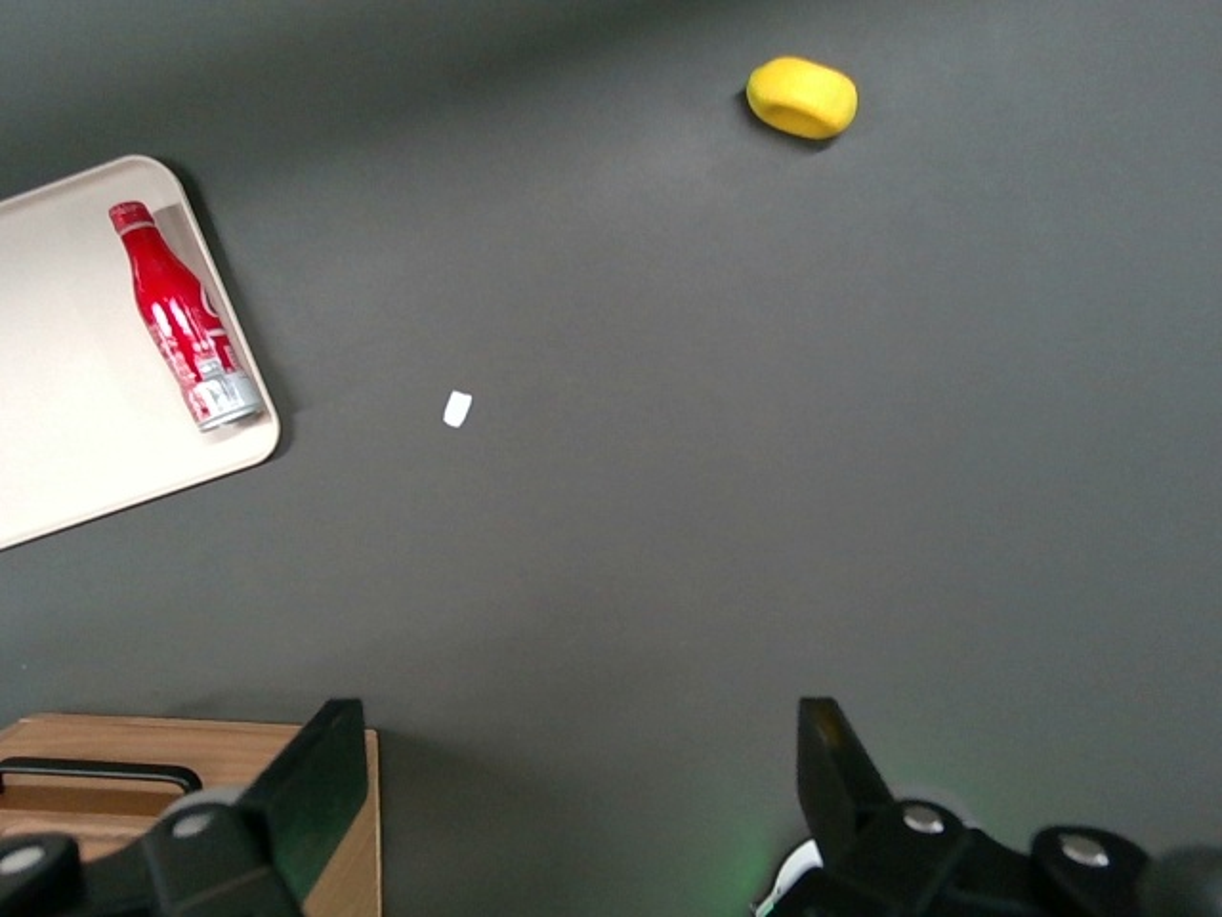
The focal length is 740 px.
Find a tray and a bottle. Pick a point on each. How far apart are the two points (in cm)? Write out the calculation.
Tray: pixel (75, 411), depth ≈ 64.2 cm
Bottle: pixel (182, 318), depth ≈ 58.6 cm
Offset across the image ≈ 14.7 cm
Depth offset = 64.2 - 58.6 = 5.6 cm
Straight-line distance = √(offset across the image² + depth offset²) = √(14.7² + 5.6²) = 15.7 cm
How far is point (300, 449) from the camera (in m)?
0.65
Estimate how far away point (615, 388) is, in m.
0.63
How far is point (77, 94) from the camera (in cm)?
59.8
